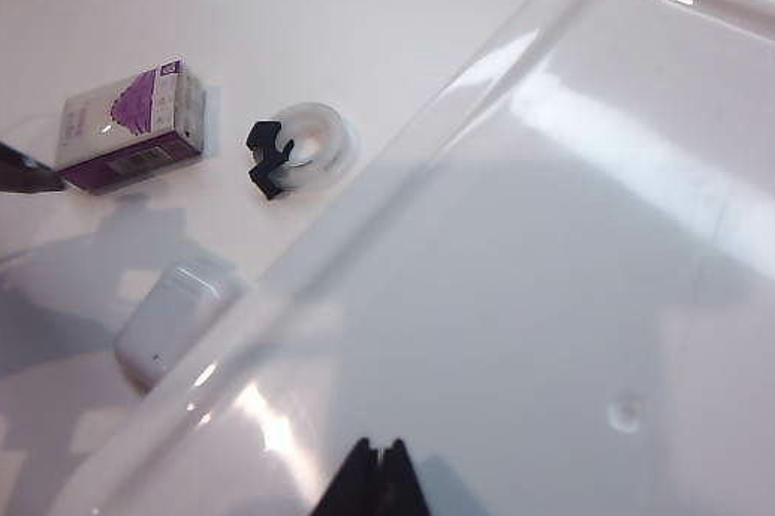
Tell me which way, left or right, the TCP should go for the purple-and-white box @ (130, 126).
Answer:
left
what's the forward distance to the purple-and-white box from the fingertips along the gripper's pointing direction
In millimetres, please. Digits only.
Answer:
276
